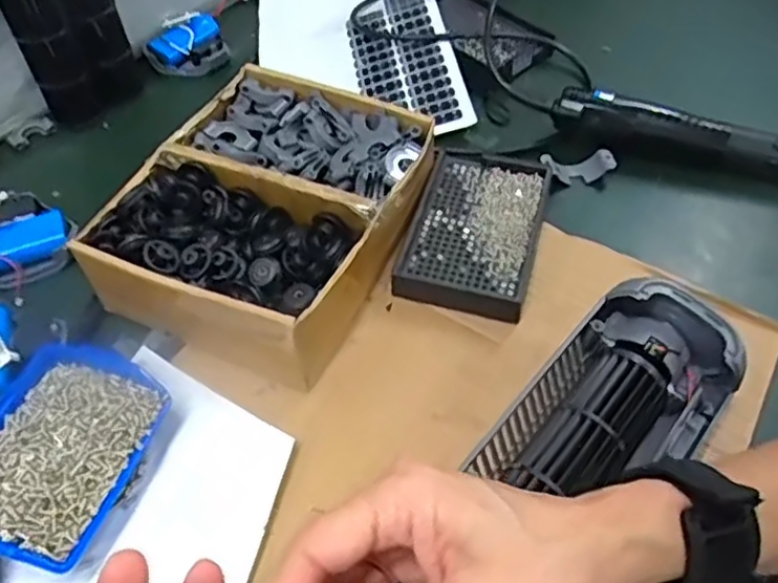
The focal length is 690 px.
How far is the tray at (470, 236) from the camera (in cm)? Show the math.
Endpoints: (488, 155), (453, 310)
Real size ≈ 11.6 cm
Apparent size = √((488 − 453)² + (310 − 155)²) = 159 px
Depth = focal length × real size ÷ apparent size = 690 × 11.6 ÷ 159 = 50.3 cm
